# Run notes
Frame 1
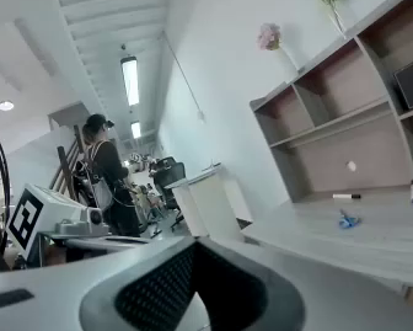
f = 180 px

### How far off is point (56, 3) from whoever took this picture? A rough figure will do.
90 cm or so.

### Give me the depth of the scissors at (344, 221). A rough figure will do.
I'd say 54 cm.

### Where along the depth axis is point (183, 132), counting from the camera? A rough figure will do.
Roughly 272 cm.

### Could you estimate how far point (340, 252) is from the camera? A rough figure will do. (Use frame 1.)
It's about 43 cm away.

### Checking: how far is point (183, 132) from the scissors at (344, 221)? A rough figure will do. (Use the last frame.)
I'd say 242 cm.

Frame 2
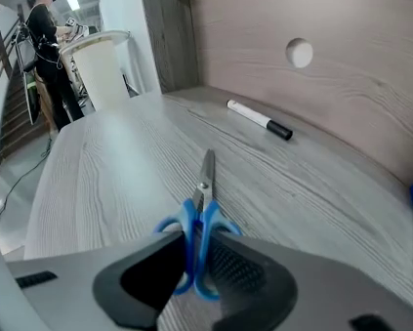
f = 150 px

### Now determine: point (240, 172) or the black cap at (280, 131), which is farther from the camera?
The black cap at (280, 131), it's more distant.

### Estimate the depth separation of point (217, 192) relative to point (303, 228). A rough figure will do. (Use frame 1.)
By about 93 cm.

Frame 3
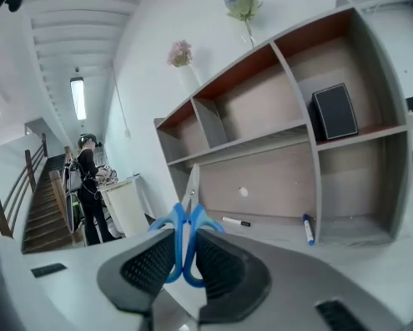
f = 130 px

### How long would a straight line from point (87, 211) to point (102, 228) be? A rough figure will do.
That's roughly 27 cm.

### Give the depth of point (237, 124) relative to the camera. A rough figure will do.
49 cm from the camera.

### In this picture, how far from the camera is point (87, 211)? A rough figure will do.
Roughly 100 cm from the viewpoint.

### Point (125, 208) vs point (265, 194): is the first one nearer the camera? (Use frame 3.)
no

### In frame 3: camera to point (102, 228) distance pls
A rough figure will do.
I'd estimate 109 cm.

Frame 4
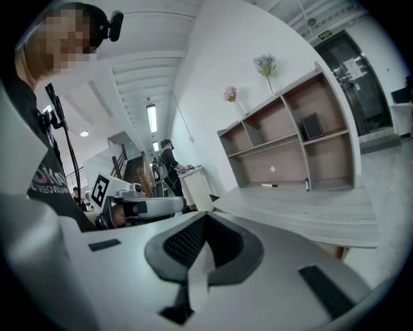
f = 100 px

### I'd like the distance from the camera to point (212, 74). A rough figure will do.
Somewhere near 81 cm.

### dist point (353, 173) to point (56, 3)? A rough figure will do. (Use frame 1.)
229 cm or so.

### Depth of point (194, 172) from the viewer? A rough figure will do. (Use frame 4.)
Roughly 147 cm from the viewpoint.

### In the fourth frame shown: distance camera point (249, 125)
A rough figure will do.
Approximately 63 cm.

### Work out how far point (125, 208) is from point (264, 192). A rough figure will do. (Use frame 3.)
About 118 cm apart.

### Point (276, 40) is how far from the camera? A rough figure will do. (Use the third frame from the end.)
17 cm.

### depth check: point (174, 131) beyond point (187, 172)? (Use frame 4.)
yes

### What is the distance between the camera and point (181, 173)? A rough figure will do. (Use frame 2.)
15 cm or so.

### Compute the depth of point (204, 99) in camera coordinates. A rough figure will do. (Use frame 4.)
The depth is 109 cm.

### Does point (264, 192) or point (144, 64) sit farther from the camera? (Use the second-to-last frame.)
My answer is point (144, 64).

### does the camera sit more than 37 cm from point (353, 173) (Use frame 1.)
yes

